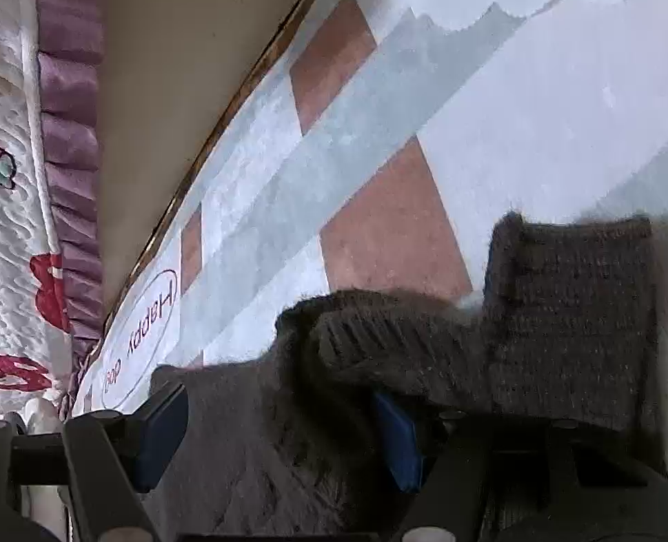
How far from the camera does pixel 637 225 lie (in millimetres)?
100

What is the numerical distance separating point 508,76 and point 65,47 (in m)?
0.276

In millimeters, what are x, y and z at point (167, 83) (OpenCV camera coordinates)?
(-118, -138, 347)

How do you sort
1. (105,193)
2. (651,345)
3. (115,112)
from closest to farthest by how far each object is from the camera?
(651,345), (115,112), (105,193)

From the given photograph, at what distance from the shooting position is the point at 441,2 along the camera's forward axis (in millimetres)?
189

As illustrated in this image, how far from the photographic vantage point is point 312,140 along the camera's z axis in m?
0.260

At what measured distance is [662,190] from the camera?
0.347 ft

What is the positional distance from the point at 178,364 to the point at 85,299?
275 millimetres

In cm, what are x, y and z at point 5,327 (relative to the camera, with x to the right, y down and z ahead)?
(-44.3, 7.7, 60.0)

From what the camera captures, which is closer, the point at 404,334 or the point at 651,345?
the point at 651,345

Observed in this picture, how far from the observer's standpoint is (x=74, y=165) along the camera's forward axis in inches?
15.03

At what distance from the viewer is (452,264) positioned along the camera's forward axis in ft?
0.535

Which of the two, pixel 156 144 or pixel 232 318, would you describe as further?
pixel 156 144

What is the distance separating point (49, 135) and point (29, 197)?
3.60 inches

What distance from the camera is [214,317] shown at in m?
0.317

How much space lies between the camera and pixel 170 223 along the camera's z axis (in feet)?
1.481

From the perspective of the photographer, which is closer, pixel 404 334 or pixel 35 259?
pixel 404 334

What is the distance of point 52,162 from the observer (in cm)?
37.6

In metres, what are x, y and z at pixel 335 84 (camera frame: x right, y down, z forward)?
(0.002, -0.094, 0.251)

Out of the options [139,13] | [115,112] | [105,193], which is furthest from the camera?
[105,193]

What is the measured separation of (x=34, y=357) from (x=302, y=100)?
2.056ft

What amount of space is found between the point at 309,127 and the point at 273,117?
53mm

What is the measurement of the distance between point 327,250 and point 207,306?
0.457ft
